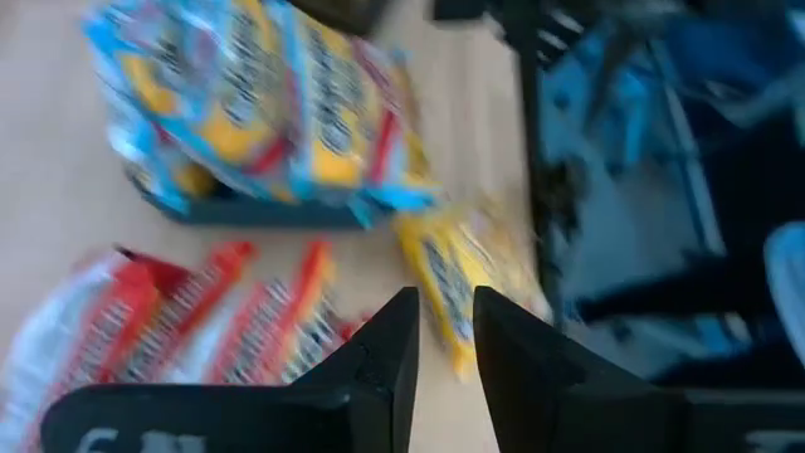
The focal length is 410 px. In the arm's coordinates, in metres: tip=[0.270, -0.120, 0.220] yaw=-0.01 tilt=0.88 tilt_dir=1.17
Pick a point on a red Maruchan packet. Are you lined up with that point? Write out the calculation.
Red Maruchan packet: at (194, 290)
Going straight down, the gripper lands at: (292, 379)
Error right in the picture ≈ -0.069 m
Error up in the picture ≈ 0.028 m
Picture right, in the arm's axes = (cos(yaw), sin(yaw)) = (cos(-0.01), sin(-0.01)) = (1.000, -0.010)
Picture up, in the arm's axes = (-sin(yaw), cos(yaw)) = (0.010, 1.000)
Move = error right × picture right + error up × picture up = -0.069 × (1.000, -0.010) + 0.028 × (0.010, 1.000) = (-0.069, 0.029) m
Goal = tip + move = (0.270, -0.120) + (-0.069, 0.029) = (0.201, -0.091) m
Length of the move = √((-0.069)² + 0.029²) = 0.075 m
Lined up (within 0.02 m)? 0.075 ≥ 0.02, so no
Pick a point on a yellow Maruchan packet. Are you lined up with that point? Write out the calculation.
Yellow Maruchan packet: at (462, 252)
Going straight down, the gripper lands at: (292, 379)
Error right in the picture ≈ 0.123 m
Error up in the picture ≈ 0.105 m
Picture right, in the arm's axes = (cos(yaw), sin(yaw)) = (cos(-0.01), sin(-0.01)) = (1.000, -0.010)
Picture up, in the arm's axes = (-sin(yaw), cos(yaw)) = (0.010, 1.000)
Move = error right × picture right + error up × picture up = 0.123 × (1.000, -0.010) + 0.105 × (0.010, 1.000) = (0.124, 0.104) m
Goal = tip + move = (0.270, -0.120) + (0.124, 0.104) = (0.394, -0.016) m
Length of the move = √(0.124² + 0.104²) = 0.162 m
Lined up (within 0.02 m)? 0.162 ≥ 0.02, so no
